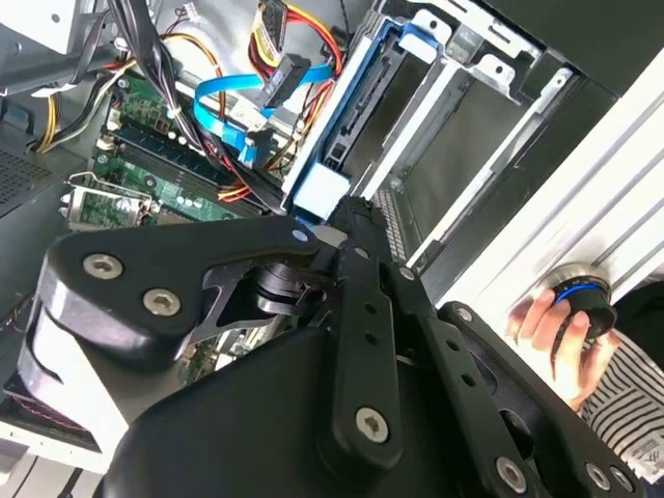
(1) Given 0.3 meters, is the round knob at (578, 294) nearer the camera than that?
Solution: no
(2) Between the round knob at (578, 294) and the point at (364, 434), how far is it? (Unit: m) Tell me briefly.
Solution: Roughly 0.415 meters.
(3) From where this photo was taken, how far away is the point at (661, 397)? (Unit: m) Tell me briefly.
Solution: It's about 0.654 meters away.
